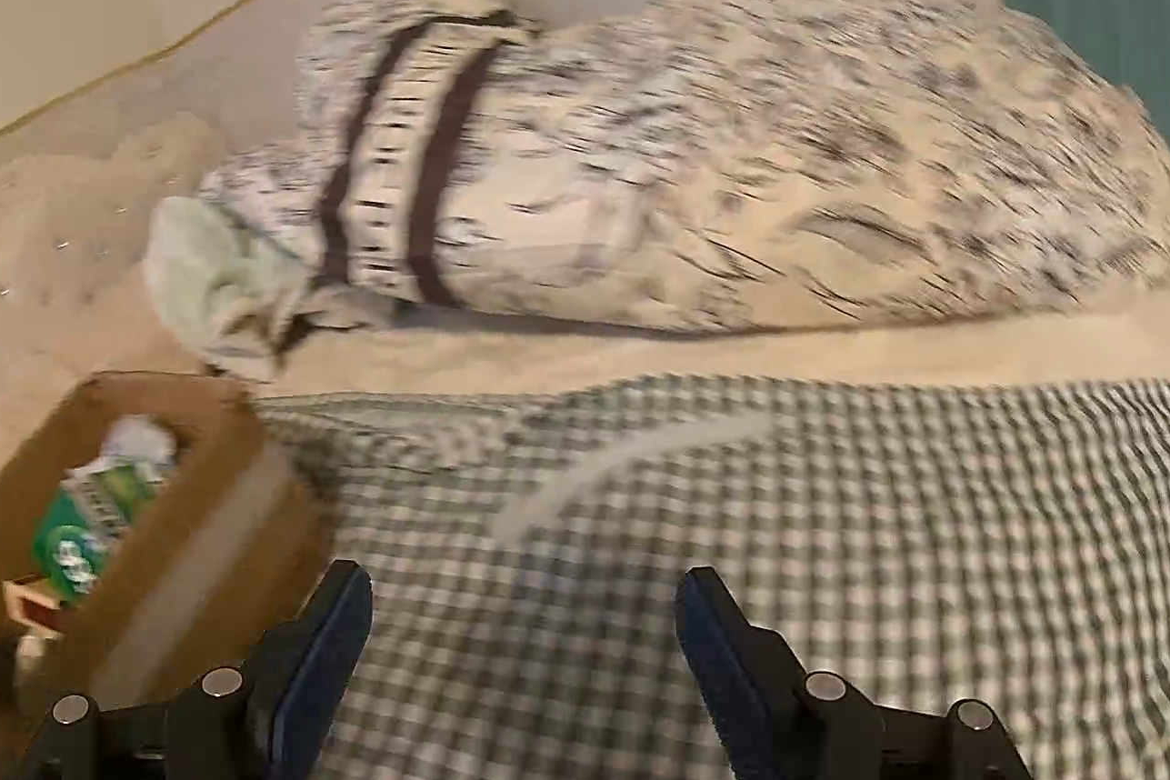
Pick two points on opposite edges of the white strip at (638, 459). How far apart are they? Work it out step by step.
Actual span ≈ 18.2 cm
Opposite edges: (490, 526), (737, 415)
Span in the image = √((737 − 490)² + (526 − 415)²) = 271 px
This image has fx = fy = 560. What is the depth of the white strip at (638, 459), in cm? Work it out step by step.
Distance = focal length × actual span ÷ span in the image = 560 × 18.2 ÷ 271 = 37.6 cm
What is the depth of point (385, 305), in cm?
58.8
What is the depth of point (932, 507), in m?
0.271
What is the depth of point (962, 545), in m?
0.244
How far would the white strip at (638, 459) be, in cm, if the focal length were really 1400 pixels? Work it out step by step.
Distance = focal length × actual span ÷ span in the image = 1400 × 18.2 ÷ 271 = 94.0 cm
